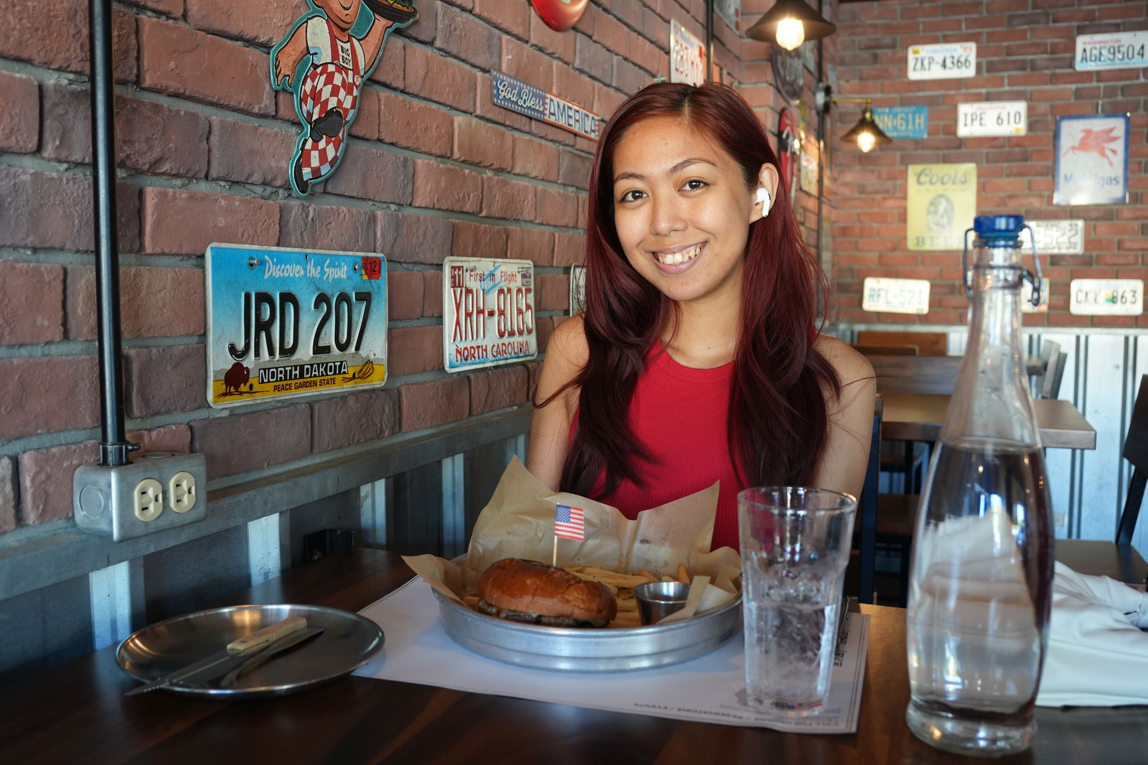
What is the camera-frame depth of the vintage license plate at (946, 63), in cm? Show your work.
Opposite edges: (907, 63), (976, 59)
True span parallel to the image plane ≈ 31.4 cm
Span in the image = sqrt((976 - 907)^2 + (63 - 59)^2) = 69 px
Focal length ≈ 1020 px
Depth = focal length * true span / span in the image = 1020 * 31.4 / 69 = 464.2 cm
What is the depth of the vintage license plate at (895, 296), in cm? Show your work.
Opposite edges: (863, 293), (929, 297)
True span parallel to the image plane ≈ 31.3 cm
Span in the image = sqrt((929 - 863)^2 + (297 - 293)^2) = 66 px
Depth = focal length * true span / span in the image = 1020 * 31.3 / 66 = 483.7 cm
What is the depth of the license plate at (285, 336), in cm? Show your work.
Opposite edges: (206, 326), (388, 326)
True span parallel to the image plane ≈ 18.8 cm
Span in the image = 388 - 206 = 182 px
Depth = focal length * true span / span in the image = 1020 * 18.8 / 182 = 105.4 cm
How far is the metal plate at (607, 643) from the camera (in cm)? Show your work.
Opposite edges: (440, 623), (742, 625)
True span parallel to the image plane ≈ 25.7 cm
Span in the image = sqrt((742 - 440)^2 + (625 - 623)^2) = 302 px
Depth = focal length * true span / span in the image = 1020 * 25.7 / 302 = 86.8 cm
